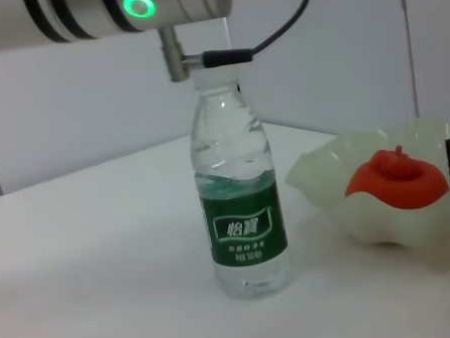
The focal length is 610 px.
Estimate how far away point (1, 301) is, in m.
0.529
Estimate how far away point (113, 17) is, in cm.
34.6
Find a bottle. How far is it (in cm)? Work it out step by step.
Position in the image: (232, 159)
Edges: (216, 69), (256, 295)
Apparent size = sqrt((256 - 216)**2 + (295 - 69)**2) = 230 px
Physical size ~ 16.9 cm
Distance = focal length * physical size / apparent size = 610 * 16.9 / 230 = 44.8 cm
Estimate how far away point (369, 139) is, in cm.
60.8
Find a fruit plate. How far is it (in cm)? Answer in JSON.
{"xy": [320, 174], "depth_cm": 56.4}
